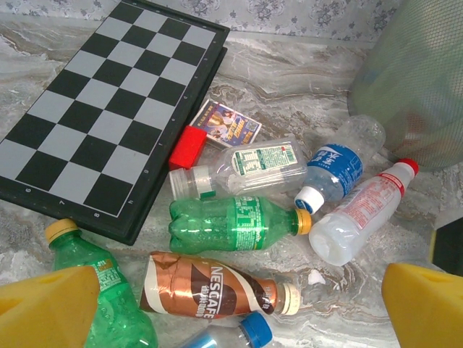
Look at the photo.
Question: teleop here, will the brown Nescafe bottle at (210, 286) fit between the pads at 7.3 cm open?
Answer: yes

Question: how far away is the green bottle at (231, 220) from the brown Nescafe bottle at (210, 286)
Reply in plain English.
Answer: Approximately 6.8 cm.

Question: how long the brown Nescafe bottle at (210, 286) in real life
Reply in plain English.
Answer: Roughly 16.1 cm at its longest.

